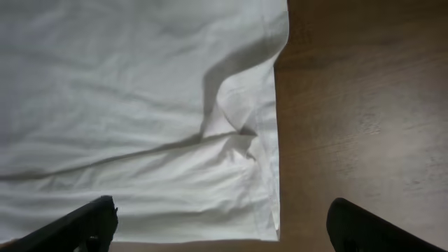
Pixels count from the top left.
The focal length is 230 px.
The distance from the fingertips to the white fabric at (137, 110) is 17.0 centimetres.
